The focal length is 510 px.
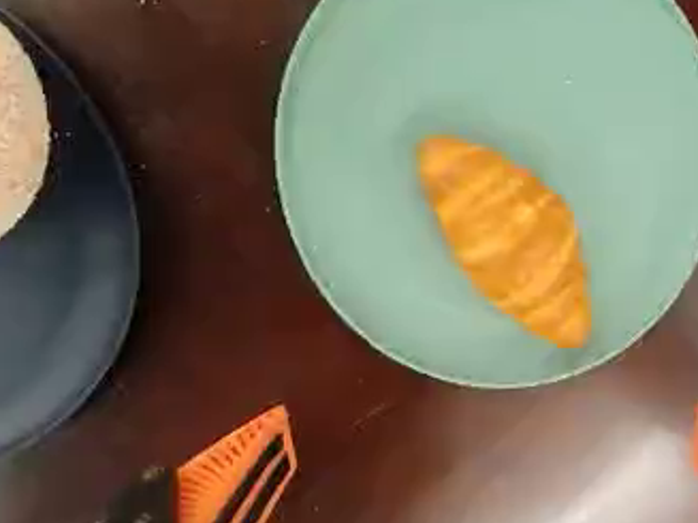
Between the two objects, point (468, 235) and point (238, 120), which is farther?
point (238, 120)

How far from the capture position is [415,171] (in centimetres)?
29.3

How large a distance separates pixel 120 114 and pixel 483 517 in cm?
31.6

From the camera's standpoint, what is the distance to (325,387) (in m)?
0.318

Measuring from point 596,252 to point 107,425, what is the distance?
301 millimetres

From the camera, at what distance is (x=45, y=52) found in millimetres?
295

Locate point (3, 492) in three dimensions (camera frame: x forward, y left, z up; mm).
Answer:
(332, 190, -131)

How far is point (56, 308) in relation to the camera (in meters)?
0.315

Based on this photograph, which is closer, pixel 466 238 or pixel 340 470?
pixel 466 238

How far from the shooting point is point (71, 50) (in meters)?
0.311

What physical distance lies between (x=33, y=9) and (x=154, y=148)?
0.083 m

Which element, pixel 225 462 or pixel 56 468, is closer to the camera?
pixel 225 462

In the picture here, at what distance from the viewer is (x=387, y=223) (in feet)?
0.971

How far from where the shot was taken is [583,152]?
0.283 meters

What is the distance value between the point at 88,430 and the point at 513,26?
1.076 feet

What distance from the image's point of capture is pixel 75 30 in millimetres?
311

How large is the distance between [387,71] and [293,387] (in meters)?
0.187

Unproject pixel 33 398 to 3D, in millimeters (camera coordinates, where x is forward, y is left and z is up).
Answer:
(315, 162, -74)

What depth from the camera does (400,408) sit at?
316 millimetres

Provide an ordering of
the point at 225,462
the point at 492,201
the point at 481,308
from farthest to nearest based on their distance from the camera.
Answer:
the point at 481,308 → the point at 492,201 → the point at 225,462

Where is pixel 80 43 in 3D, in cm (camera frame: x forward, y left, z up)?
(31.1, 12.9, 10.7)

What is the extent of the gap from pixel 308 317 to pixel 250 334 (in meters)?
0.034

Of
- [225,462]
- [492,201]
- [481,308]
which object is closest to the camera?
[225,462]
